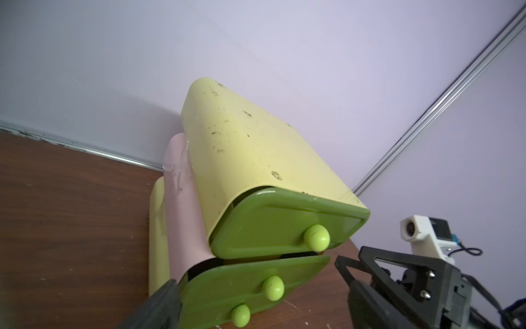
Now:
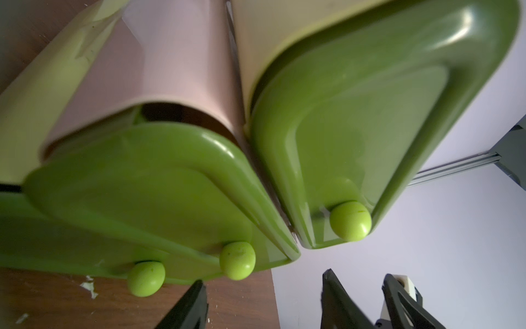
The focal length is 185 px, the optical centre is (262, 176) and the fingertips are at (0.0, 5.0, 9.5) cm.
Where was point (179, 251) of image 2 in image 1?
[243, 298]
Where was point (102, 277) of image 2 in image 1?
[222, 323]
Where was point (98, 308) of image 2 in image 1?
out of view
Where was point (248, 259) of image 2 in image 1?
[275, 286]
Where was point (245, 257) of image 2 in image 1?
[273, 286]
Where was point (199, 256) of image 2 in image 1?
[255, 294]
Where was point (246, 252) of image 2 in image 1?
[272, 283]
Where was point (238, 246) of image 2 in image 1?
[267, 282]
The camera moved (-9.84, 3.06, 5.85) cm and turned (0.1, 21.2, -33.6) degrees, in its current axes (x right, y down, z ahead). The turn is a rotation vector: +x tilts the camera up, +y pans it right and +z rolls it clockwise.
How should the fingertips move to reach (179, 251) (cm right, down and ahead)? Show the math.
Same point in image 1: (243, 298)
Lens distortion: small, but non-square pixels can throw off triangulation
Depth by eye ~ 12.0 cm
Right of the camera ~ -5.4 cm
Down from the camera ~ 4.5 cm
Offset = (right, down, depth) - fingertips = (-5.4, 4.5, 12.0) - (0.0, 5.0, 9.5) = (-5.4, -0.5, 2.5) cm
If I closed now, would that point be between the fingertips? no
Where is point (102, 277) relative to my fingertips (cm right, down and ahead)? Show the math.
Same point in image 1: (222, 323)
Lens distortion: small, but non-square pixels can throw off triangulation
Depth by eye ~ 14.1 cm
Right of the camera ~ -12.3 cm
Down from the camera ~ 7.2 cm
Offset = (right, down, depth) - fingertips = (-12.3, 7.2, 14.1) - (0.0, 5.0, 9.5) = (-12.3, 2.2, 4.6) cm
If I closed now, would that point be between the fingertips? no
